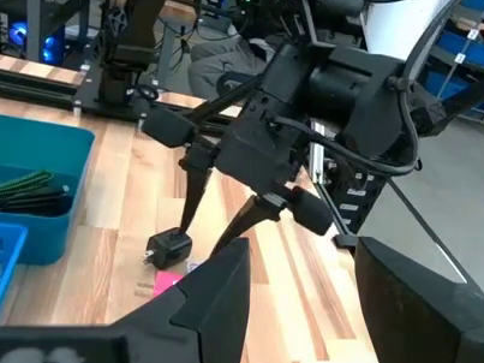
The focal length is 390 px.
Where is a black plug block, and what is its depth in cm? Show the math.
Location: (168, 245)
Edge pixels: (145, 259), (188, 237)
Apparent size = √((188 − 145)² + (259 − 237)²) = 48 px
True size ≈ 5.2 cm
Distance = focal length × true size ÷ apparent size = 390 × 5.2 ÷ 48 = 42.2 cm
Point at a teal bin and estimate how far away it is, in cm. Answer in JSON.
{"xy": [24, 147], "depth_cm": 48.5}
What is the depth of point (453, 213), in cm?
300.5
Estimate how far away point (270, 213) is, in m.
0.349
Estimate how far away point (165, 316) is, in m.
0.063
